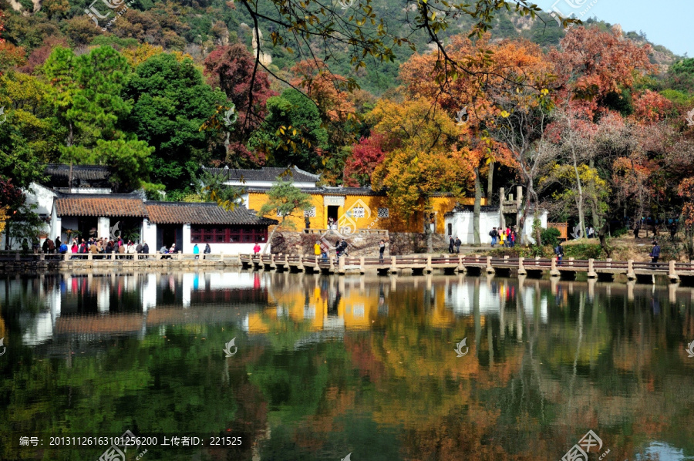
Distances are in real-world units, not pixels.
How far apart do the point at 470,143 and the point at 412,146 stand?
3853mm

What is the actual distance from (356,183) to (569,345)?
1561 inches

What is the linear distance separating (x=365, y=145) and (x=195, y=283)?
2295cm

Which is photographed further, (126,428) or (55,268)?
(55,268)

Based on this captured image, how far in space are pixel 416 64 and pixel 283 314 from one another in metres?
35.1

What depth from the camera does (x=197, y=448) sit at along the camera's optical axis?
9977mm

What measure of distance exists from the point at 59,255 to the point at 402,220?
867 inches

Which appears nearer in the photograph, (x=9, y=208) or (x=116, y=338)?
(x=116, y=338)

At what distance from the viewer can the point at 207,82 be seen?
60.9 meters

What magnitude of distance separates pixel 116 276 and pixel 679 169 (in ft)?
89.5

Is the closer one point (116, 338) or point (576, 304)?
point (116, 338)

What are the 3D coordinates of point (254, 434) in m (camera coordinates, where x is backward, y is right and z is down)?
(-10.45, -1.34, 2.95)

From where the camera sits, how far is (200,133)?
1844 inches

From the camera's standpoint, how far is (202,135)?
47875 mm

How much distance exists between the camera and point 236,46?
2406 inches

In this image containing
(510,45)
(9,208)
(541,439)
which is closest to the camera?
(541,439)

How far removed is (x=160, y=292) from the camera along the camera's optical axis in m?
27.4

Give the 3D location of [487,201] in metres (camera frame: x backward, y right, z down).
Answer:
(-49.91, 9.73, -2.00)

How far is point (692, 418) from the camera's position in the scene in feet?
36.9

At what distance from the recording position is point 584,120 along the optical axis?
137ft

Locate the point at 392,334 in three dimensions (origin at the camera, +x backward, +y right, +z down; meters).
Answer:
(-18.03, 1.13, 2.61)

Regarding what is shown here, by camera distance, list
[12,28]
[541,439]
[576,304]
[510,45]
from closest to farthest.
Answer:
[541,439], [576,304], [510,45], [12,28]

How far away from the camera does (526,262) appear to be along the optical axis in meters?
36.1
